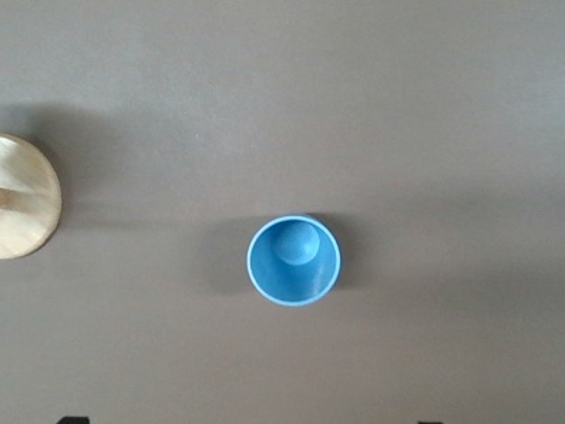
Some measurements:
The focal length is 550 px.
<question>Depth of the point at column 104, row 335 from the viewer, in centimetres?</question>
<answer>59.0 cm</answer>
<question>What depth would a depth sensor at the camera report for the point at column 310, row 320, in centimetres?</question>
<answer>57.8 cm</answer>
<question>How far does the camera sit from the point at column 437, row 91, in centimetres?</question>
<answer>54.6 cm</answer>
